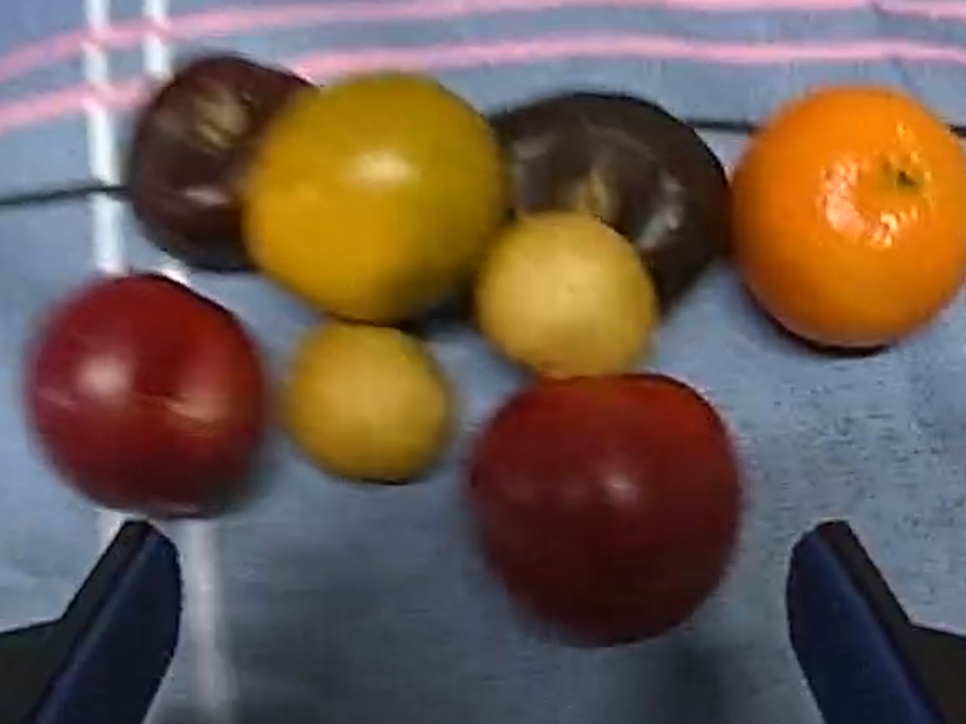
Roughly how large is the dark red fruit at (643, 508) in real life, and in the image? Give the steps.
Real size: about 3.8 cm
Edge pixels: (474, 518), (739, 503)
Size in the image = sqrt((739 - 474)^2 + (518 - 503)^2) = 265 px
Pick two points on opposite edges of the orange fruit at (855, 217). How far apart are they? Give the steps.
Real size: about 4.4 cm
Edge pixels: (851, 89), (861, 349)
Size in the image = sqrt((861 - 851)^2 + (349 - 89)^2) = 260 px
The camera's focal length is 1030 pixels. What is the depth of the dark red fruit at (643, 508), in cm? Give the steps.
Depth = focal length * real size / size in the image = 1030 * 3.8 / 265 = 14.8 cm
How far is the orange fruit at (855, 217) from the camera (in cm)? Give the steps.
Depth = focal length * real size / size in the image = 1030 * 4.4 / 260 = 17.4 cm
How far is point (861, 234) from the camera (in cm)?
15.9
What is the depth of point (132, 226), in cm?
19.1
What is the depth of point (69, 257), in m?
0.188
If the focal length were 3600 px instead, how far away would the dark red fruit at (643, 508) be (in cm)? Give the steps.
Depth = focal length * real size / size in the image = 3600 * 3.8 / 265 = 51.6 cm
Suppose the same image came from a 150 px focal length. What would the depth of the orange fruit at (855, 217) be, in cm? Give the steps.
Depth = focal length * real size / size in the image = 150 * 4.4 / 260 = 2.5 cm
